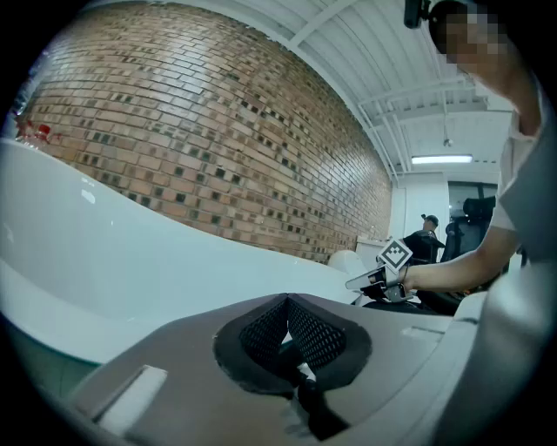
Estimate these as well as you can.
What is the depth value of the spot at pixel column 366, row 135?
1.647 m
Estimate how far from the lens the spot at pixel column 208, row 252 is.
0.573 m
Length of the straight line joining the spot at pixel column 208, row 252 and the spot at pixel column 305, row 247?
0.699 m
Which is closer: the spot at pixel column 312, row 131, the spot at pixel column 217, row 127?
the spot at pixel column 217, row 127
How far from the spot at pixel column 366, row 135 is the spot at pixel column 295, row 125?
1.649 m
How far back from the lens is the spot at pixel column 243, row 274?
0.667 m
